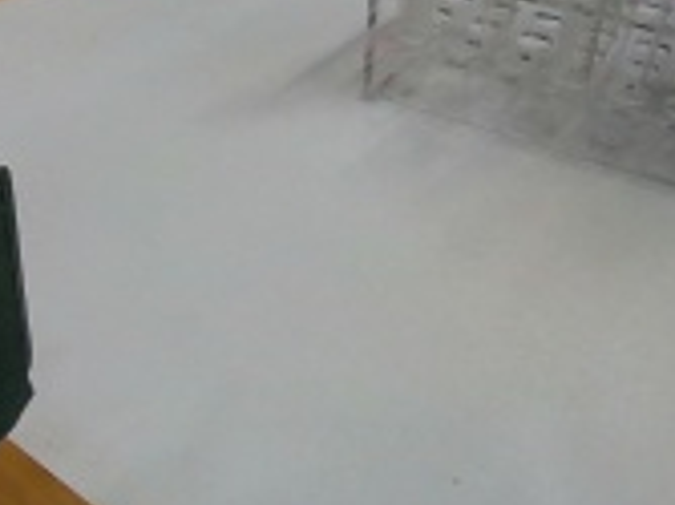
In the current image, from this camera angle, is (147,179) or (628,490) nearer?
(628,490)

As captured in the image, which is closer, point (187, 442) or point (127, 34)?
point (187, 442)

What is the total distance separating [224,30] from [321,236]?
17.1cm

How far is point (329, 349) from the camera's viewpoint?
0.281 metres

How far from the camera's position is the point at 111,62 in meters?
0.415

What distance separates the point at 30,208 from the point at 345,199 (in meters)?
0.117

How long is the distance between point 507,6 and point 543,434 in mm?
178

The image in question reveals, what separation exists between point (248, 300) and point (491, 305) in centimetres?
8.1

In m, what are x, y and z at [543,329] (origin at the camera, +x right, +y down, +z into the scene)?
(0.068, 0.025, 0.291)

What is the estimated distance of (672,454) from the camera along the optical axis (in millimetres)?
255

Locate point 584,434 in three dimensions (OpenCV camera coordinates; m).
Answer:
(0.072, 0.053, 0.259)

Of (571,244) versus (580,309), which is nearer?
(580,309)

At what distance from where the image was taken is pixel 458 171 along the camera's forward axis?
1.173 feet

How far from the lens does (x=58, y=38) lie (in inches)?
16.96

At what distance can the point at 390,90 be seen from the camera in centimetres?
39.4

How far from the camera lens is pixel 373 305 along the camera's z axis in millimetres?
297

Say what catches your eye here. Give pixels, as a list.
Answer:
- clear rack (567, 78)

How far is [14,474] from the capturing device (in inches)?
8.83
